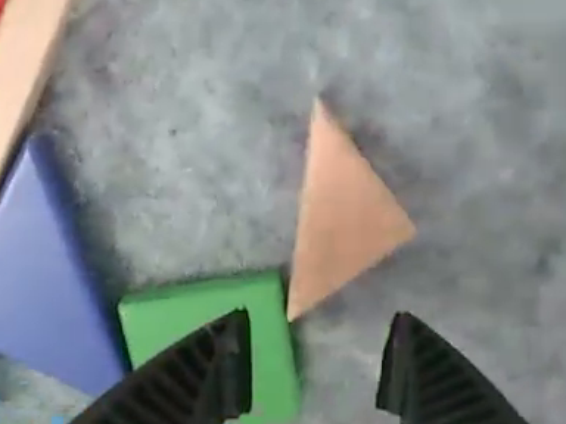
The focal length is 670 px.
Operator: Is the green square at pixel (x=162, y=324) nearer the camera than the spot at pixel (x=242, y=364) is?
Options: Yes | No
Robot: No
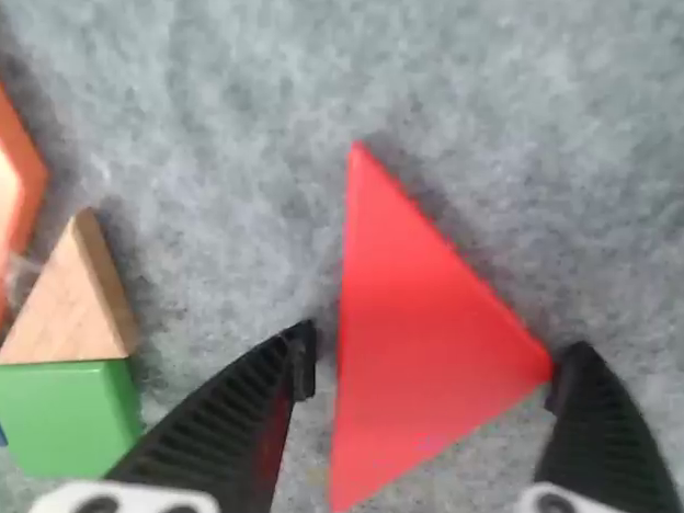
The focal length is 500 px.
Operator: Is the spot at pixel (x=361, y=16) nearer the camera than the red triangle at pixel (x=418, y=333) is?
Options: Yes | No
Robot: Yes
